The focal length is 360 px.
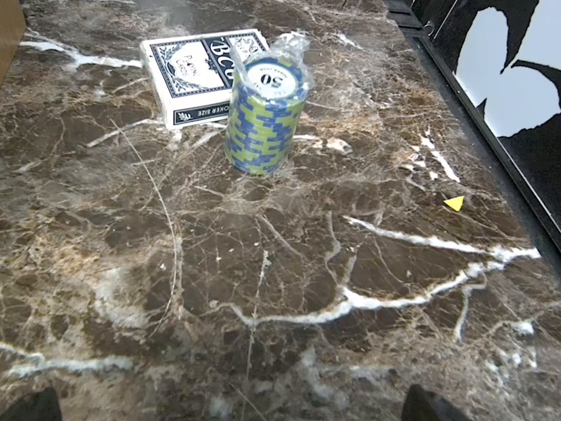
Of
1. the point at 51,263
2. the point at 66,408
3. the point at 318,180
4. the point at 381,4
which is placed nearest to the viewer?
the point at 66,408

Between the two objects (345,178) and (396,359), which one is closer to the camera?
(396,359)

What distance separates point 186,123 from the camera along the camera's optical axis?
22.5cm

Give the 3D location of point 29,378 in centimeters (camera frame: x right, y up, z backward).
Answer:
(-10.1, -6.3, -13.2)

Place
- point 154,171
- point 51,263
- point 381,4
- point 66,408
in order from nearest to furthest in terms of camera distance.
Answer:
point 66,408, point 51,263, point 154,171, point 381,4

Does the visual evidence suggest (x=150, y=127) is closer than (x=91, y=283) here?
No

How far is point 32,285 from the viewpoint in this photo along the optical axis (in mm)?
150

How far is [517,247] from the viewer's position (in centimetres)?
23.6

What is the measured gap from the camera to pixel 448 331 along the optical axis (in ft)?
0.630

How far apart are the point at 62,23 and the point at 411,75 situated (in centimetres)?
28.5

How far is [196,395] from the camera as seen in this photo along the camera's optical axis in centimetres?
14.6

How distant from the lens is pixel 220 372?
0.153 m

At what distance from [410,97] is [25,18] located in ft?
1.003

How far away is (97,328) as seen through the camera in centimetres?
14.9

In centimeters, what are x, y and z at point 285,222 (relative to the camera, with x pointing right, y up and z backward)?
(0.1, -0.6, -20.3)

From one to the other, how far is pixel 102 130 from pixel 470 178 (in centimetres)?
24.0

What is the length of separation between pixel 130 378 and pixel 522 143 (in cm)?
36.5

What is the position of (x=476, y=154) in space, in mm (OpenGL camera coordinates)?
(134, 37, -276)

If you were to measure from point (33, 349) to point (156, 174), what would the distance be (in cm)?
10.1

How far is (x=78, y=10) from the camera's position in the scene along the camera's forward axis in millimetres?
268

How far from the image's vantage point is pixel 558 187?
32.5 centimetres

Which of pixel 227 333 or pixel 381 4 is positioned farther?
pixel 381 4

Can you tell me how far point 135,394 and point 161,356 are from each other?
0.017 metres
